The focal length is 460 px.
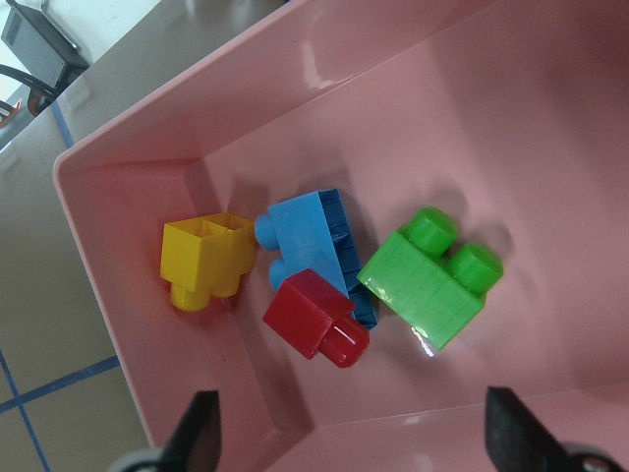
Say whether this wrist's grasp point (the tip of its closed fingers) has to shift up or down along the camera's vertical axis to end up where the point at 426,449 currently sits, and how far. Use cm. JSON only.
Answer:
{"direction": "down", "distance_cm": 6.9}

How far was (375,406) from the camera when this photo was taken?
1.045ft

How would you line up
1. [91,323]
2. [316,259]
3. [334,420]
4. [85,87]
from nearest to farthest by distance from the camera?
1. [316,259]
2. [334,420]
3. [85,87]
4. [91,323]

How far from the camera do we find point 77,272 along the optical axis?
435mm

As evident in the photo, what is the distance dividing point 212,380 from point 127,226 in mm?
121

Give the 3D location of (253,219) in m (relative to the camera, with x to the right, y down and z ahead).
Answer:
(-0.047, -0.012, 0.336)

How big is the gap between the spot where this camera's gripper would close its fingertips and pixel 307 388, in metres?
0.189

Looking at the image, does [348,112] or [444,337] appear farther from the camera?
[348,112]

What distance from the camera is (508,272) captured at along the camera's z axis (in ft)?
0.880

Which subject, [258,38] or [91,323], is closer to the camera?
[258,38]

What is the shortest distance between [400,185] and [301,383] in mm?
165

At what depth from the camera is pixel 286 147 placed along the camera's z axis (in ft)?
1.035

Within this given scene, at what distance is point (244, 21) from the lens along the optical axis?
0.317 meters

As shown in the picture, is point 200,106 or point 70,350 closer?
point 200,106

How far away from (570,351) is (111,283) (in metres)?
0.273

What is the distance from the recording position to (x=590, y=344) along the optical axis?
10.06 inches

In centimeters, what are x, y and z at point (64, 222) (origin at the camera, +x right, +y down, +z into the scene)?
(-23.8, -1.3, 43.1)

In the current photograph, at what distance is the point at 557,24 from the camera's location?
9.35 inches

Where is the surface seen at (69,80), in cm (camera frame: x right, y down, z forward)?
(-25.9, -16.4, 47.8)

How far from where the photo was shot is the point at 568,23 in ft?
0.772

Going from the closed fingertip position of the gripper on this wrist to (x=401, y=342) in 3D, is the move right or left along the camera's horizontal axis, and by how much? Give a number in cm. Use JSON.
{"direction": "right", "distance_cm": 4.5}

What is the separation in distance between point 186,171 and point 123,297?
114 millimetres

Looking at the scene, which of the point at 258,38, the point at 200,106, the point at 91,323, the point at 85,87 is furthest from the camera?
the point at 91,323

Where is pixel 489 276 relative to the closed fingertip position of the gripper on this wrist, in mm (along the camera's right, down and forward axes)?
(82, -36, 87)

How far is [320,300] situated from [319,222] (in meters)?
0.047

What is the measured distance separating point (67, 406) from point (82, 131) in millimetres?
285

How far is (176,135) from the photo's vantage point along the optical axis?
0.283 metres
